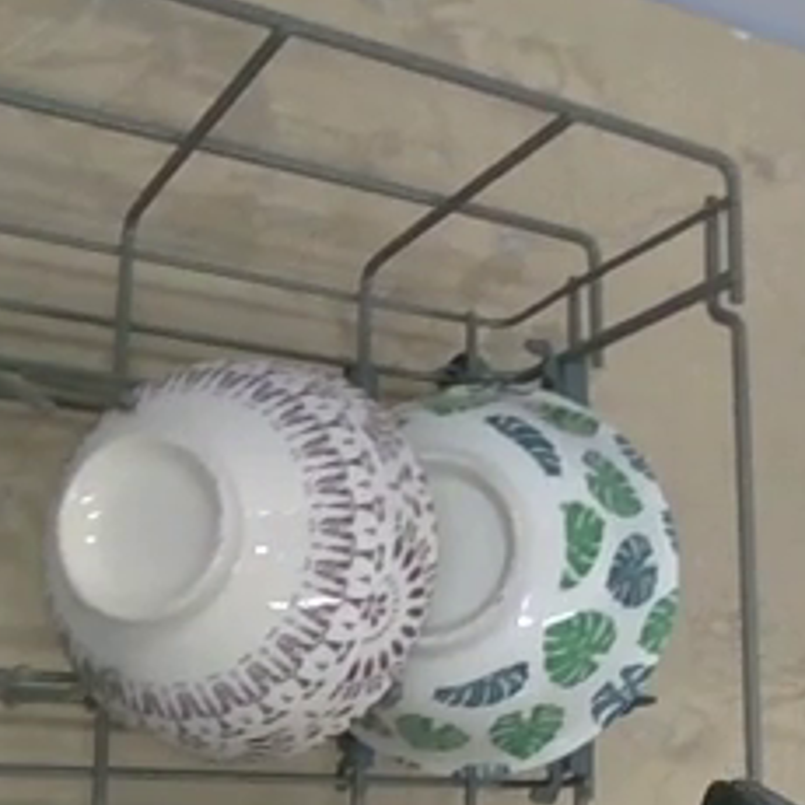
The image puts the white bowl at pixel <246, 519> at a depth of 330 mm.
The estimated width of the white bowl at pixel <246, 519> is 99 mm.
